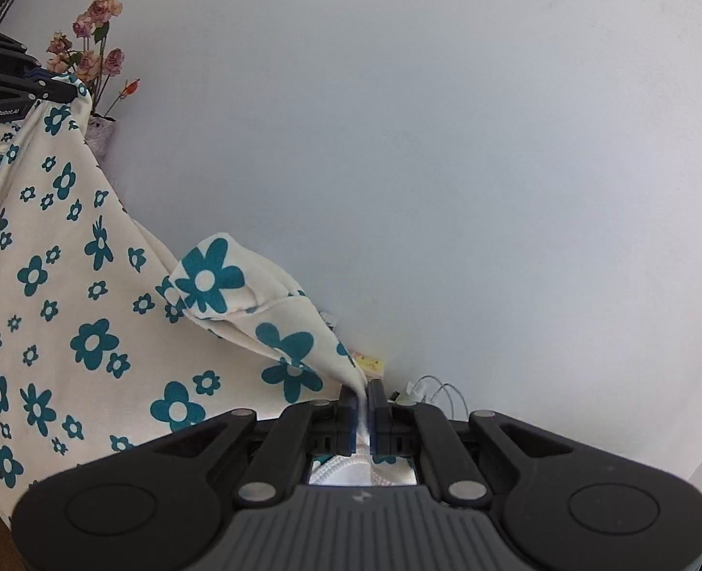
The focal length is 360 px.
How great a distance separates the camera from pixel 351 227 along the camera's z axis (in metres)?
0.705

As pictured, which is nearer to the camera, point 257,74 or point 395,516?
point 395,516

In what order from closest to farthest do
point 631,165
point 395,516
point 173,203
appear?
1. point 395,516
2. point 631,165
3. point 173,203

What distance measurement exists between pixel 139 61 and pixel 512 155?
1.032m

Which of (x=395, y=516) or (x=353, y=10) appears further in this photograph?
(x=353, y=10)

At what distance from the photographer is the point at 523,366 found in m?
0.657

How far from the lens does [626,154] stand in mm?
547

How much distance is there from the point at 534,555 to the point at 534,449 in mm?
39

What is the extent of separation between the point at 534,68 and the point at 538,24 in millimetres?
123

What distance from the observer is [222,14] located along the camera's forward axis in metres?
0.707

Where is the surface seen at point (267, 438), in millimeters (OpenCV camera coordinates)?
(-20, 35, 77)

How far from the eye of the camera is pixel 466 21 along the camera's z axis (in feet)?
1.922

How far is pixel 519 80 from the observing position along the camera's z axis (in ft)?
1.916

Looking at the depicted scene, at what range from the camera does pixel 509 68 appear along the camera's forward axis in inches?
22.99

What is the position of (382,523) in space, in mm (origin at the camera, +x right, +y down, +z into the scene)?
(5, 39, 50)

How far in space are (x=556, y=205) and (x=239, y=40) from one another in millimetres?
811

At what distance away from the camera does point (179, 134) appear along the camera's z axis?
30.24 inches
